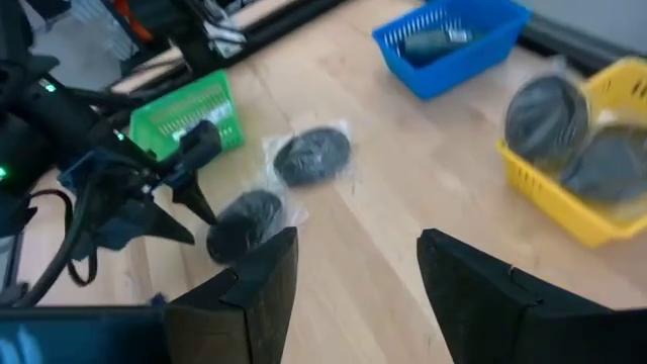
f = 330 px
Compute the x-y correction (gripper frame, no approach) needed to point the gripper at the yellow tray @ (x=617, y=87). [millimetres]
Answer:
right 257 and up 35
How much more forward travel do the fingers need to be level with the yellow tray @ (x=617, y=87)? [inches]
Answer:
8.5
